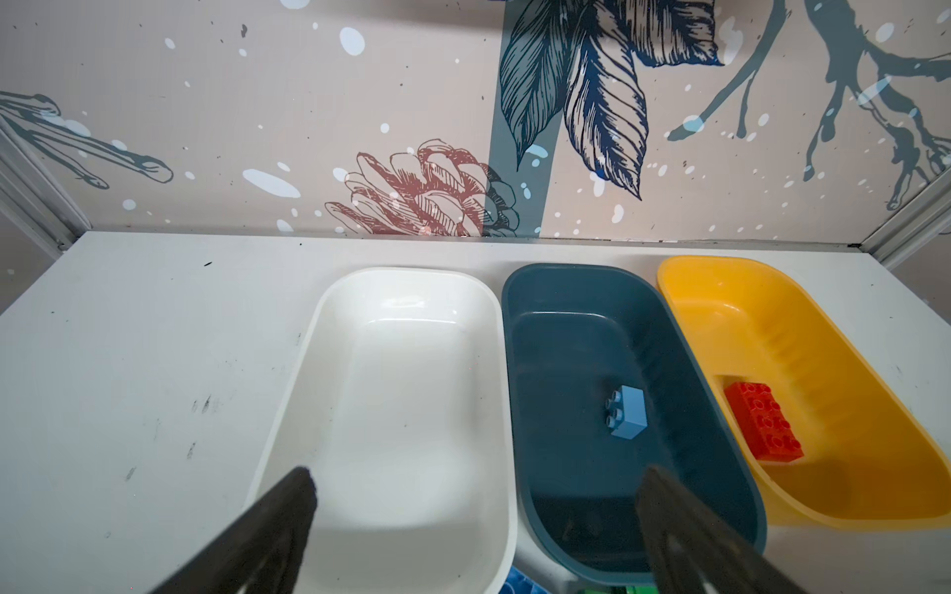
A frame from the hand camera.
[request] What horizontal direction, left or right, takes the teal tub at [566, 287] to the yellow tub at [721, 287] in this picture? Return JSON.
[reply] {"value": "right"}
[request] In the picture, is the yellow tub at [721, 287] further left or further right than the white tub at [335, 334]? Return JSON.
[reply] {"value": "right"}
